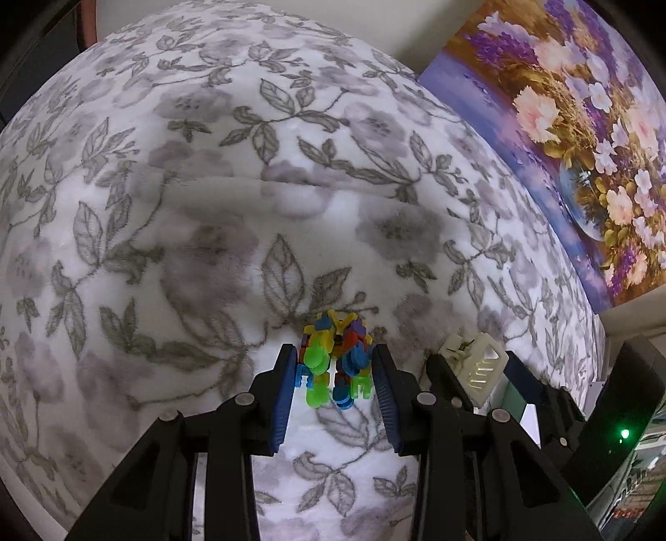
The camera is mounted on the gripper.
Q: Tell me the distance between the spot at pixel (194, 432) and the spot at pixel (301, 443). Measure in cm. No need to be exact. Write numbers in words.
A: nine centimetres
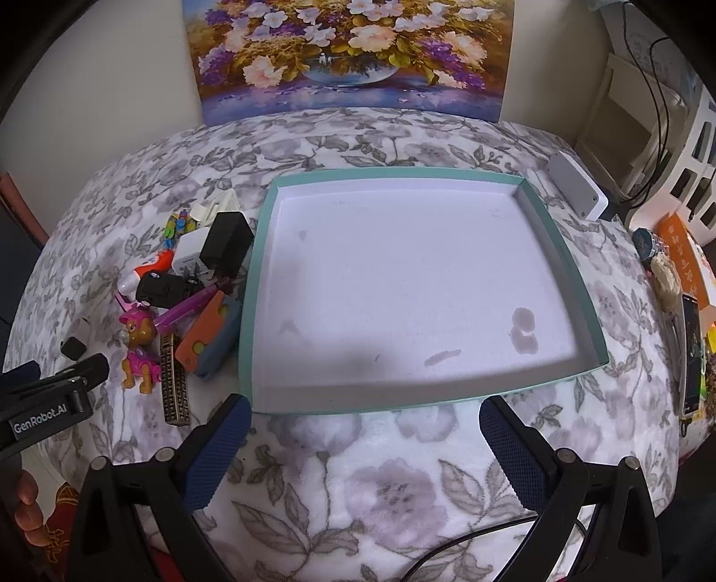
Q: Tell me the distance between the spot at pixel (484, 494) and the spot at pixel (565, 250). Measure in cm. No need to be exact. Write numbers in words.
A: twenty-three centimetres
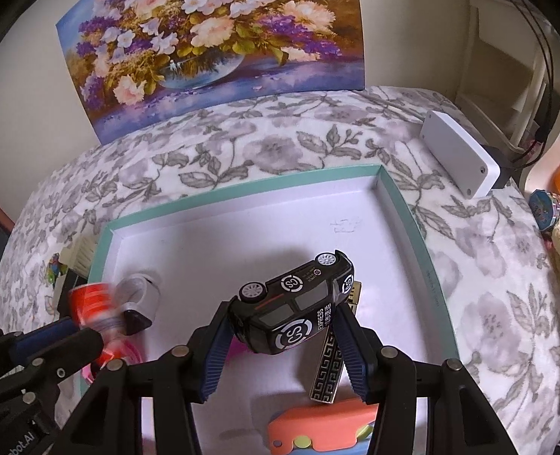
Q: Tell me the distance between the spot at pixel (295, 50) and the spot at pixel (271, 406). Measure in cm. No need to be exact. Write numbers in words.
A: forty-four centimetres
